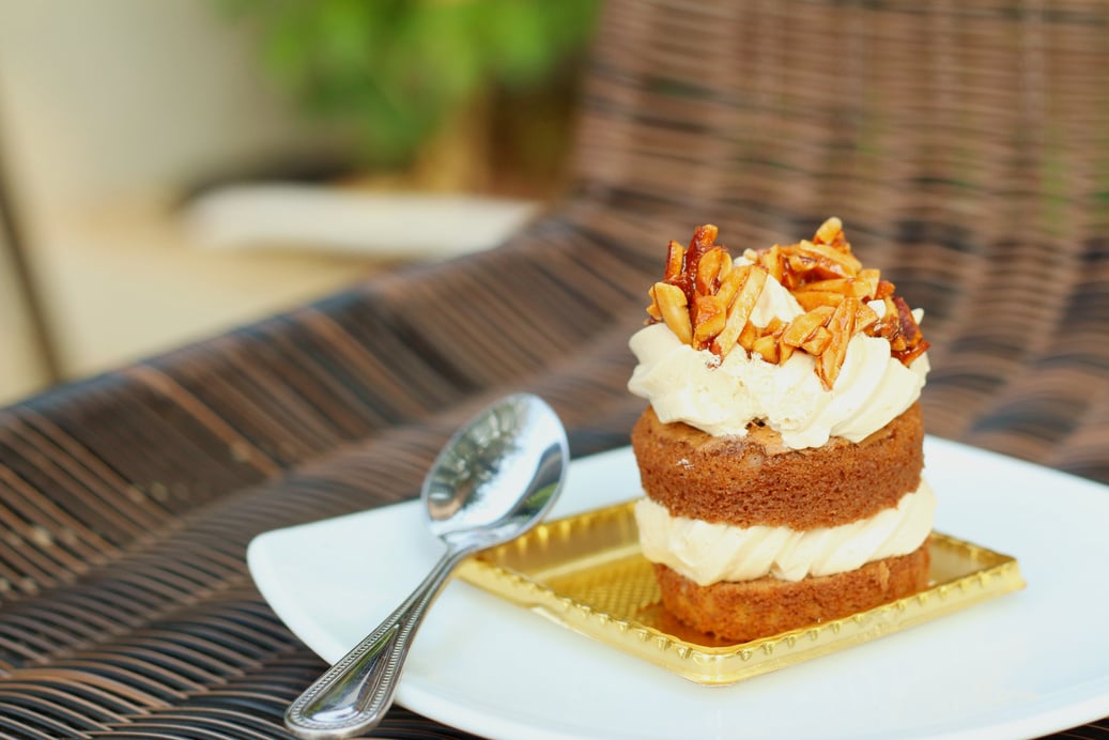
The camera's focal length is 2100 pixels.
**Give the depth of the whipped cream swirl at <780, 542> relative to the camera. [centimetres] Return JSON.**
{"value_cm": 44.0}

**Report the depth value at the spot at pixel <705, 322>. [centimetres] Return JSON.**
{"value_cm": 42.8}

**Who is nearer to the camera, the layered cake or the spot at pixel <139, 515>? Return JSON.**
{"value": "layered cake"}

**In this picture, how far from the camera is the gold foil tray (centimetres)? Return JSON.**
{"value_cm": 45.4}

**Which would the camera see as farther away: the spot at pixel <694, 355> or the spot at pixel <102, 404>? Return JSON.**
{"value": "spot at pixel <102, 404>"}

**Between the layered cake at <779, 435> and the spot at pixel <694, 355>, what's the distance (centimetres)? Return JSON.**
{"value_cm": 2.4}

